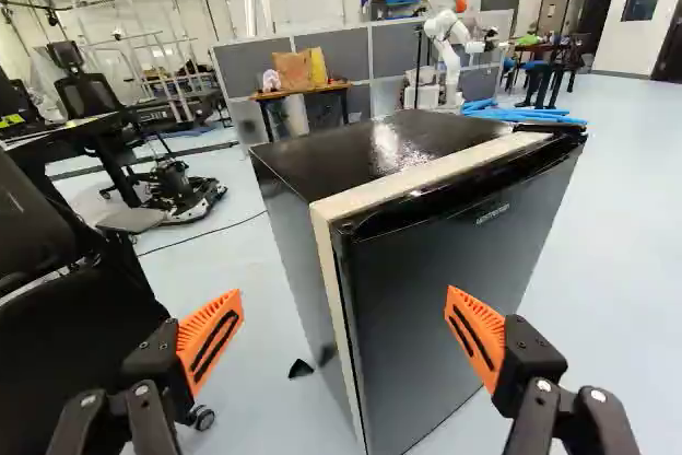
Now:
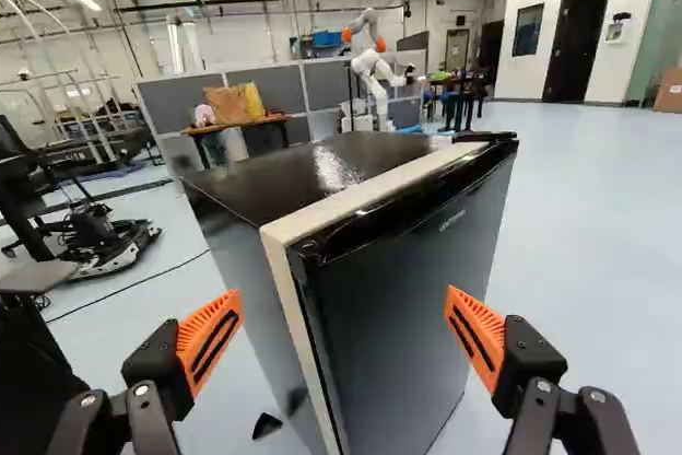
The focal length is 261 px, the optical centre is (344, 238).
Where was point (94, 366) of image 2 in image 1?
[173, 297]
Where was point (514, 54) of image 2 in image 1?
[624, 18]
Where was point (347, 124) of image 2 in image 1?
[410, 94]
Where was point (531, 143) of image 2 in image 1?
[628, 129]
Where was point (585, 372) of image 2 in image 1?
[625, 388]
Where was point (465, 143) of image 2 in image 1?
[526, 133]
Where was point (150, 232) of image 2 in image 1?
[218, 190]
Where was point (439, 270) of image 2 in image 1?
[472, 260]
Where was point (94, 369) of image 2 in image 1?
[173, 299]
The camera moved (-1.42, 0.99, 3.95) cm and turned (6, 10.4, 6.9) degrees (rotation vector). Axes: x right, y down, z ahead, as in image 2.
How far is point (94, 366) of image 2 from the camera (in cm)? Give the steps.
In image 1: (173, 297)
Lens distortion: small
Without the rotation = (173, 297) rotated by (-6, -10.4, -6.9) degrees = (99, 366)
Parallax in x = 99 - 94 = 5 px, too small to triangulate
Estimated depth ~ 108.6 cm
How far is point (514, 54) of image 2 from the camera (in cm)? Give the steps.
In image 1: (624, 18)
Lens distortion: too large to triangulate
Estimated depth ~ 623.0 cm
